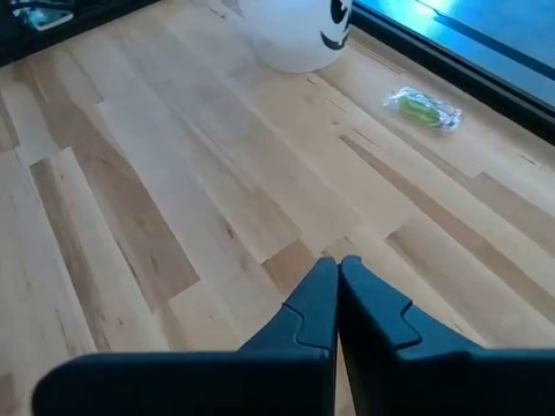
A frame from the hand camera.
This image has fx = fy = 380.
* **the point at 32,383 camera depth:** 10.8in
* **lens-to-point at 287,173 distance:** 13.8in
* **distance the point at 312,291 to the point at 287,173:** 10.8in
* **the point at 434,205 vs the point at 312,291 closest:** The point at 312,291
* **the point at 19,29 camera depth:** 20.5in
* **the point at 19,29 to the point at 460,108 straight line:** 22.3in
